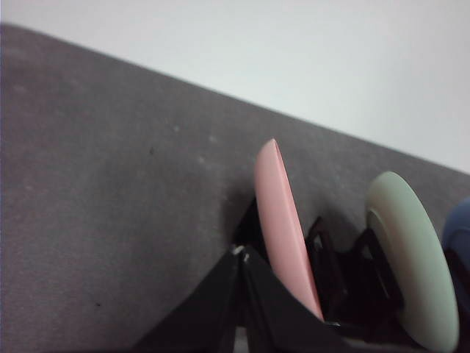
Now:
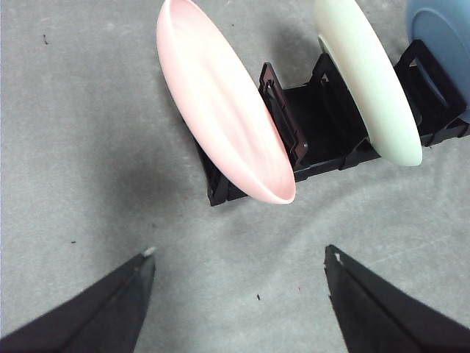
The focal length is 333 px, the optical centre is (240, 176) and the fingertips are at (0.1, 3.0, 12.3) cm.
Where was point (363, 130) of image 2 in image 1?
[400, 304]
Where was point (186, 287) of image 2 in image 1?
out of view
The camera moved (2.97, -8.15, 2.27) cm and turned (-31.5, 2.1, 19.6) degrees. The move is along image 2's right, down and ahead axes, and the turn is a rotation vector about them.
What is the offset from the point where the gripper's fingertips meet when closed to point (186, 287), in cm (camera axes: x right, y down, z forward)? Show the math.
In image 1: out of view, so can't triangulate
Estimated depth ~ 31.5 cm
Right of the camera = (x - centre x) * depth / focal length = (186 - 240) * 31.5 / 333 = -5.1 cm
Down from the camera = (y - centre y) * depth / focal length = (287 - 176) * 31.5 / 333 = 10.5 cm
Offset = (right, down, depth) - fingertips = (-5.1, 10.5, 31.5) - (0.1, 3.0, 12.3) = (-5.2, 7.5, 19.2) cm
Would the fingertips close on that exact spot? no
